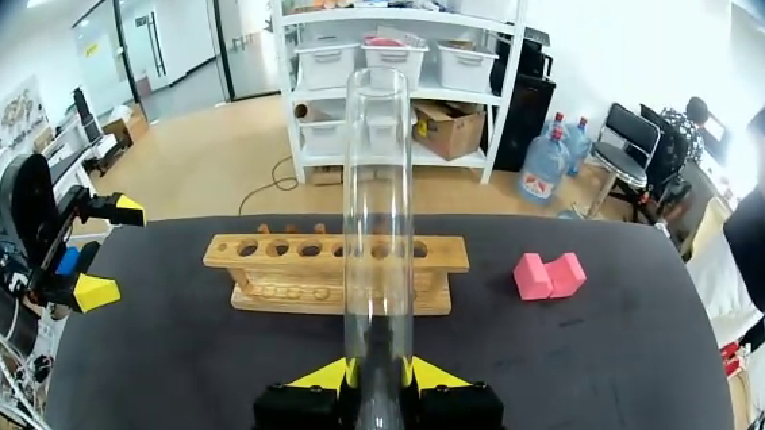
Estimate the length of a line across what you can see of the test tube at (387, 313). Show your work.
Actual span ~ 2.3 cm
Edge pixels: (345, 313), (411, 313)
Span in the image = 411 - 345 = 66 px
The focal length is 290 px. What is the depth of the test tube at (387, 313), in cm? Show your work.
Depth = focal length * actual span / span in the image = 290 * 2.3 / 66 = 10.1 cm
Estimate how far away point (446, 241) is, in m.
0.25
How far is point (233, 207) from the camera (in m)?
1.55
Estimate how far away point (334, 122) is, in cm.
137.5
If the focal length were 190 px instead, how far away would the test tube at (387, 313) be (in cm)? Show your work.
Depth = focal length * actual span / span in the image = 190 * 2.3 / 66 = 6.6 cm
